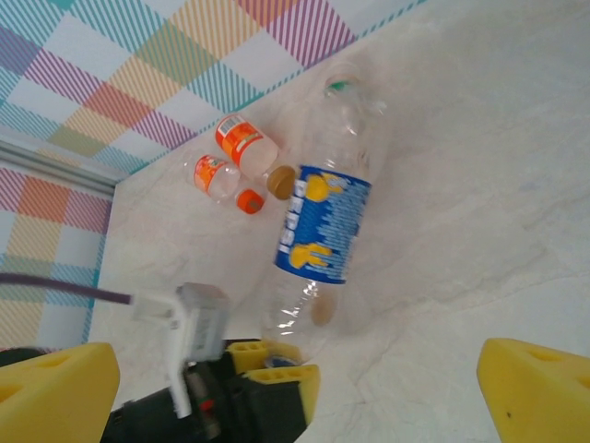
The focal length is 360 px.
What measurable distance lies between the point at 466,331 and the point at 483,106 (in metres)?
0.205

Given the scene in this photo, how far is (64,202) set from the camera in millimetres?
814

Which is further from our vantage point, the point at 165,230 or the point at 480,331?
the point at 165,230

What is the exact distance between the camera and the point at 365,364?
34.2cm

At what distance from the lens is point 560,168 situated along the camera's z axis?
0.282m

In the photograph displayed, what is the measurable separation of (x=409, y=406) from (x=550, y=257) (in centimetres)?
16.5

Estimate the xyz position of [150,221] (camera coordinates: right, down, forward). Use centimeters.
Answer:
(-26.8, -0.3, 69.3)

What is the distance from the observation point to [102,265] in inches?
30.75

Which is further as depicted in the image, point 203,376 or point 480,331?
point 480,331

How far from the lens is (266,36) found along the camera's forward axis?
1.590ft

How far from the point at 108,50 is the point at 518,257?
562 millimetres

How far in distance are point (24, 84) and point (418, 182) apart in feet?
2.025

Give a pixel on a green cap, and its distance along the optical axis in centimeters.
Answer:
[341, 88], 39.2 centimeters

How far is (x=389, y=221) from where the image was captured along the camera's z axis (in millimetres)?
367

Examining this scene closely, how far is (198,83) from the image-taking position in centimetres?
56.9

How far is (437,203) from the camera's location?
0.339m

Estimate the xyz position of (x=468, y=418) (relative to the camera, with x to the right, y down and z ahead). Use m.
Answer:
(0.137, 0.151, 0.277)

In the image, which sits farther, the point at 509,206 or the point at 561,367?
the point at 509,206
